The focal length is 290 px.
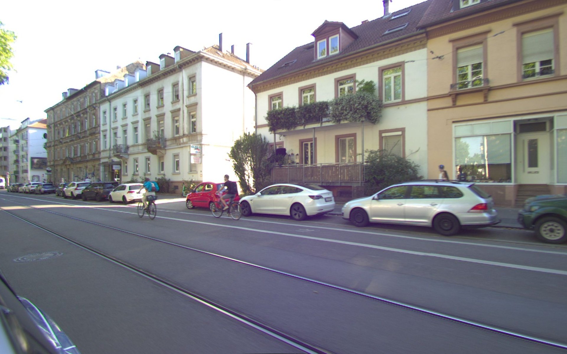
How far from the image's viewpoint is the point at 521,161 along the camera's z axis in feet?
42.1

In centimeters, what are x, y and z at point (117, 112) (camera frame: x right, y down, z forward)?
(-2070, -796, 3778)

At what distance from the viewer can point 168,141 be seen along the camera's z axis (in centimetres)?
2958

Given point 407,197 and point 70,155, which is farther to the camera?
point 70,155

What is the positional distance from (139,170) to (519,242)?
34.6m

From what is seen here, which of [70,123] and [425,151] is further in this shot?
[70,123]

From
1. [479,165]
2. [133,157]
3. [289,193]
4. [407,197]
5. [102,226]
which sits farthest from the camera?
[133,157]

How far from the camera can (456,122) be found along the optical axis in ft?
44.4

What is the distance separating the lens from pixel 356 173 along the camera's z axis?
15070mm

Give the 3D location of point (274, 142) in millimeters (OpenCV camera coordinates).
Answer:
(-308, -2098, 18784)

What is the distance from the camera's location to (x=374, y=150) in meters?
15.9

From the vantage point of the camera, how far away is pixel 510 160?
12343mm

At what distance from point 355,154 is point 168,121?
20.7 metres

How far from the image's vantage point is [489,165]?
13281mm

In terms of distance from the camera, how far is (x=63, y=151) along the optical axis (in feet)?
173

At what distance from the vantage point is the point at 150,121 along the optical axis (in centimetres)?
3206

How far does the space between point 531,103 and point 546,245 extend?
7748 millimetres

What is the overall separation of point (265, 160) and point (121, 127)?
1028 inches

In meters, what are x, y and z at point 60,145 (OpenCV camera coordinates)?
(-39.76, -5.34, 53.47)

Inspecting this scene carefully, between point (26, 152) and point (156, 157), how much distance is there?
6204 centimetres

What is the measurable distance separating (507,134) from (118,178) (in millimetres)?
41852

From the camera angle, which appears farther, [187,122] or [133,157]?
[133,157]

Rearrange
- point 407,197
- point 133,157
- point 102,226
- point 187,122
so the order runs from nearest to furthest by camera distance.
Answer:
1. point 407,197
2. point 102,226
3. point 187,122
4. point 133,157
